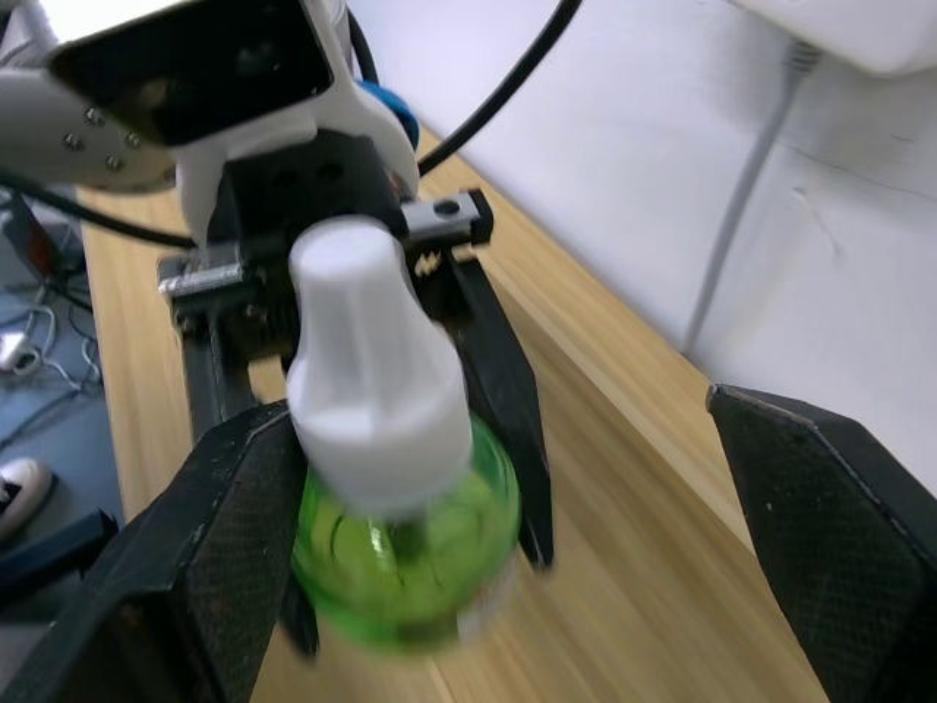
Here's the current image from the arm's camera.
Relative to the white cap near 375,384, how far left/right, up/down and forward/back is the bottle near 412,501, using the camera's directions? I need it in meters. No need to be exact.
right by 0.00, down by 0.02 and forward by 0.01

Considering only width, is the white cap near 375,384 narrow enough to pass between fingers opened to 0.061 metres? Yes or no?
yes

